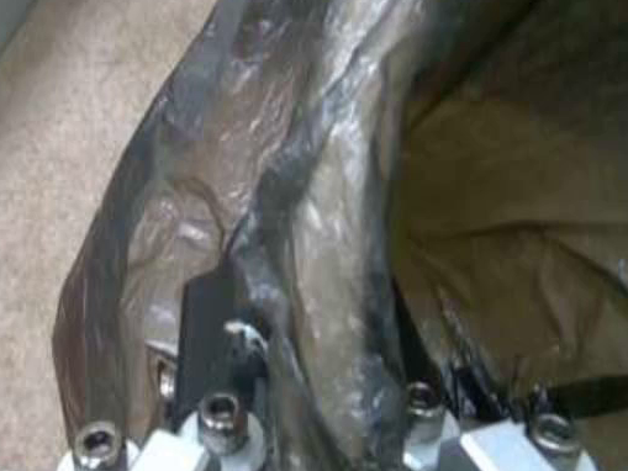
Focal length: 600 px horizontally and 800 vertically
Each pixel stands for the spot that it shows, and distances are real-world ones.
1. I'm wondering how far the spot at pixel x=106, y=75 is from the spot at pixel x=38, y=61.
About 9.8 centimetres.
2. What depth does the camera see the spot at pixel x=112, y=111 at?
Approximately 69.7 centimetres.
3. Tell me the distance from the viewpoint to the spot at pixel x=25, y=355.
The spot at pixel x=25, y=355 sits about 49.8 centimetres away.
4. depth of the spot at pixel x=106, y=75
I'd estimate 73.6 centimetres.
5. How far is it from the spot at pixel x=119, y=58 over to the spot at pixel x=112, y=111?
About 8.9 centimetres apart.
6. Tell me the distance between the camera and the spot at pixel x=38, y=61.
It's roughly 74.1 centimetres from the lens.
7. Of the spot at pixel x=119, y=58 and the spot at pixel x=63, y=199, which one is farther from the camera?
The spot at pixel x=119, y=58 sits farther back.
8. What's the distance between the spot at pixel x=63, y=199 and the spot at pixel x=33, y=310?
About 11.5 centimetres, straight-line.
